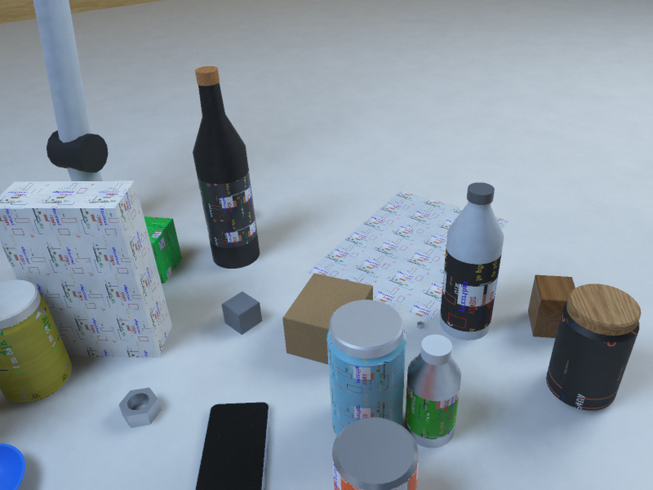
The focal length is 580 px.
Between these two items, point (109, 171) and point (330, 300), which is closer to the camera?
point (330, 300)

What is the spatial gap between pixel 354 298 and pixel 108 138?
2.891 ft

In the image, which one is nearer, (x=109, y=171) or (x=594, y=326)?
(x=594, y=326)

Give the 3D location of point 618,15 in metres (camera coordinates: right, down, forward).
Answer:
(1.043, -0.818, 2.060)

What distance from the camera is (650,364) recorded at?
2.303 ft

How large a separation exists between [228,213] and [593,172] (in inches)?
28.05

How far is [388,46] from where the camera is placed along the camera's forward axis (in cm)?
187.4

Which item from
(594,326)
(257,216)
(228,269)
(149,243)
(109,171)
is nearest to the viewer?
(594,326)

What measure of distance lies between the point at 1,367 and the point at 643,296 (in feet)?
2.724

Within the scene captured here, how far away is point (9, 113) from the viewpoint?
151.2 cm

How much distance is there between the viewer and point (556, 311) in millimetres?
720

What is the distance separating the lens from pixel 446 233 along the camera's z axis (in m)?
0.958

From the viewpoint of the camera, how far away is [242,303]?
77.5 cm

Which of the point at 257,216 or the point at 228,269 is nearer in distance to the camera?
the point at 228,269

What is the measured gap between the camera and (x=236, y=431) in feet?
2.090

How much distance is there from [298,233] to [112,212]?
0.400m

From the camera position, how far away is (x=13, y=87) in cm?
169.0

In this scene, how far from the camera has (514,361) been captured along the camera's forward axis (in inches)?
28.19

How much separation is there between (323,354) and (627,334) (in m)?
0.339

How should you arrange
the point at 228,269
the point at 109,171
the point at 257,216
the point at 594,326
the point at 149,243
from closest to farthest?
the point at 594,326
the point at 149,243
the point at 228,269
the point at 257,216
the point at 109,171

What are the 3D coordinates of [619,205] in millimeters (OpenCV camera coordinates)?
(511, -69, 1007)

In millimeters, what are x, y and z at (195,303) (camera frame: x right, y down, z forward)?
(-190, 85, 836)

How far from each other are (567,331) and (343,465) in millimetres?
290
